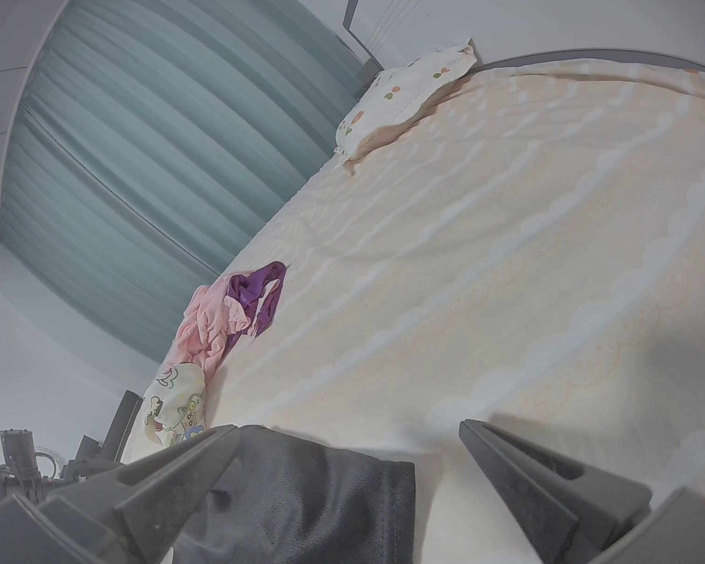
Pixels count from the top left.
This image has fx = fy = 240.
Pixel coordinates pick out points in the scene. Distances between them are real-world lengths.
The segment joining point (144, 325) and point (197, 322) has a length of 231 centimeters.
The real-world distance between point (525, 447) and point (174, 203) is approximately 193 centimeters.
The picture puts point (197, 322) at a depth of 40 centimeters.
Of point (174, 203) and point (277, 513), the lower depth value goes to point (277, 513).
Along the camera's viewing axis, point (281, 98) is 118 centimeters out.
Of point (525, 447) and point (479, 353), the one nearer the lens is point (525, 447).
Seen from the camera, point (144, 325) lies at a depth of 186 centimeters.
The straight-line distance between point (277, 513) and point (281, 98) is 166 centimeters.
